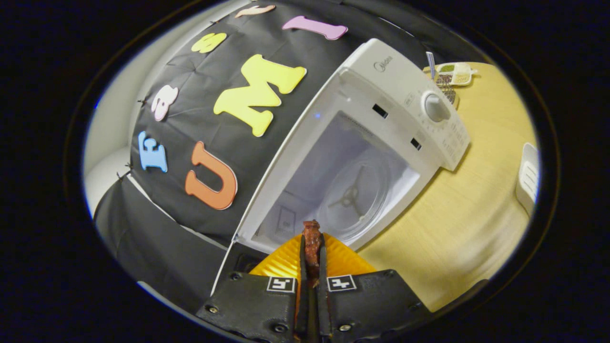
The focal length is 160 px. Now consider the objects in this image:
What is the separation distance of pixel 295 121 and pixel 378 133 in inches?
17.28

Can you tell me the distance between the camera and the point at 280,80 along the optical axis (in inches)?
19.15

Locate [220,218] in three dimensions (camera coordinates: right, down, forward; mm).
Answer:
(-460, 257, 680)

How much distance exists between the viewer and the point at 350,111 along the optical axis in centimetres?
15.2

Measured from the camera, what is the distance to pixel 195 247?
1.850 feet

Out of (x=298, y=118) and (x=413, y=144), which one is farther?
(x=298, y=118)

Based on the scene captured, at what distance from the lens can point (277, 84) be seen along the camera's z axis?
1.617ft

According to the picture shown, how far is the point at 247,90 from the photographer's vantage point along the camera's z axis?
1.650 ft

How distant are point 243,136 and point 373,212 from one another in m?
0.556

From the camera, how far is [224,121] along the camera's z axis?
0.542 meters

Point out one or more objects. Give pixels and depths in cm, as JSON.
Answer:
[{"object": "food", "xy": [312, 245], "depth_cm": 11.2}]

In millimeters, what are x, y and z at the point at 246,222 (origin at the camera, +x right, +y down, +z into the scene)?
(-99, 86, 221)

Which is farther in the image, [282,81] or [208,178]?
[208,178]

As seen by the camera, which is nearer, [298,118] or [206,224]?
[298,118]

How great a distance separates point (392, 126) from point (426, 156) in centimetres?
8.7

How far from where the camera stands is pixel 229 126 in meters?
0.549

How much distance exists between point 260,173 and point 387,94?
567 millimetres

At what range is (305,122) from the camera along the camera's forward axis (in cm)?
15.6
